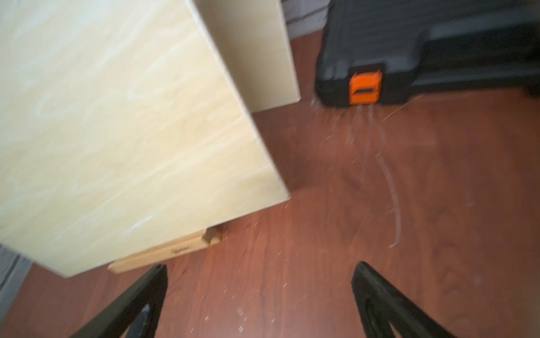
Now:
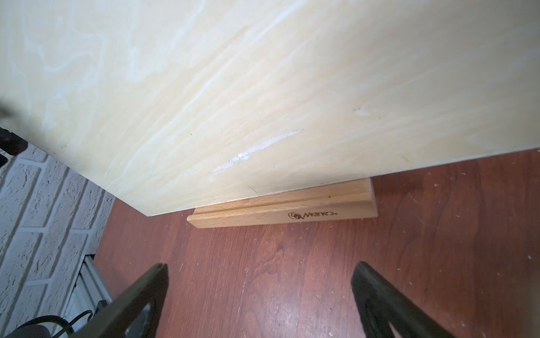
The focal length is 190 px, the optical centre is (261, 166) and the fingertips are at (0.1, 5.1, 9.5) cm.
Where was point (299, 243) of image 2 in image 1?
[195, 266]
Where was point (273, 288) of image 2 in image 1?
[177, 300]
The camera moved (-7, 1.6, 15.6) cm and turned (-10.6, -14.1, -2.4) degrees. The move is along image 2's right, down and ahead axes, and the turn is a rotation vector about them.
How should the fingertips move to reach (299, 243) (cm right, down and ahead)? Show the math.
Same point in image 1: (195, 266)
Lens distortion: small
With the camera's turn undone = (195, 266) rotated by (10.6, 14.1, 2.4) degrees = (244, 219)
Shift in x = 244 - 299 = -55 px
Pixels from centre = 244 - 261 = -17 px
Depth = (focal length × move right - pixels from centre × move ahead) / shift = (190 × (-7) - (-17) × 15.6) / (-55) = (-1330 - (-265.2)) / (-55) = -1064.8 / (-55) = 19.4 cm
Right of the camera ≈ 3.9 cm
Down from the camera ≈ 7.3 cm
From the fingertips = (right, down, depth) - fingertips = (3.9, 7.3, 19.4) - (0.1, 5.1, 9.5) = (3.8, 2.2, 9.9) cm
Between the fingers? no
